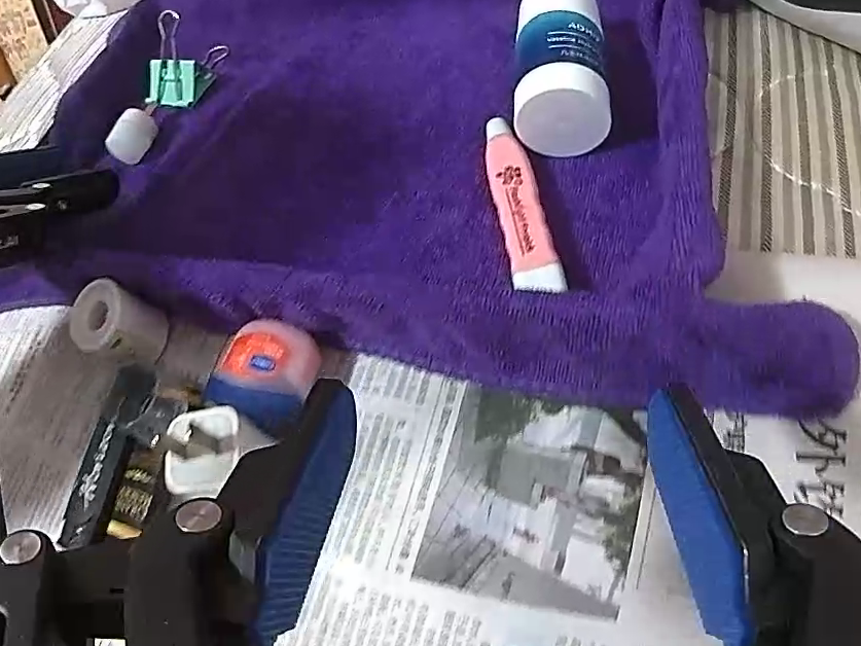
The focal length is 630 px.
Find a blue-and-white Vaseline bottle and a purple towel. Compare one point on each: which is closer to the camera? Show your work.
Blue-and-white Vaseline bottle: pixel (561, 101), depth ≈ 21.9 cm
Purple towel: pixel (321, 194), depth ≈ 25.3 cm
Depths: 21.9 < 25.3
Closer to the camera: blue-and-white Vaseline bottle
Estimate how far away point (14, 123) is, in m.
0.374
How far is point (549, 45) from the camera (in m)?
0.229
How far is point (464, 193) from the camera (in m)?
0.239
